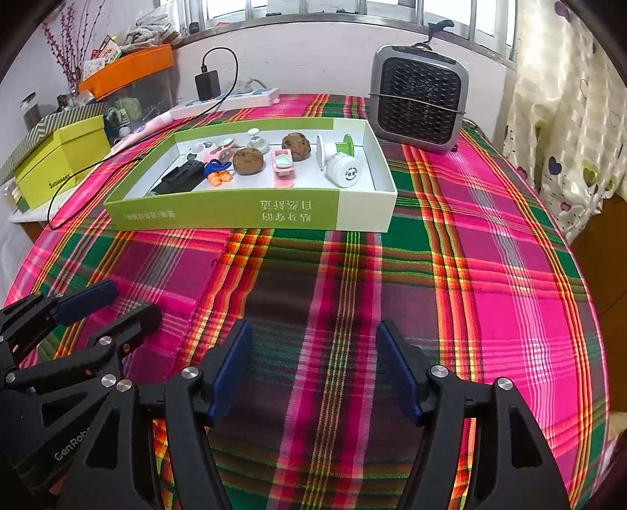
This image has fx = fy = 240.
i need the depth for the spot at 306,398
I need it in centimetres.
Somewhere near 10.2 centimetres.

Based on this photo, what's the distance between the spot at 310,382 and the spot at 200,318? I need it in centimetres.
They're about 7.3 centimetres apart.

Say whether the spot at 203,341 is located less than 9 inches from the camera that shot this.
yes

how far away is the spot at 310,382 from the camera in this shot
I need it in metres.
Approximately 0.107 metres.

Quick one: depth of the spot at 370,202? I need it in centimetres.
The depth is 14.6 centimetres.

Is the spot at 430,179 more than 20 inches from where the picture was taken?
no

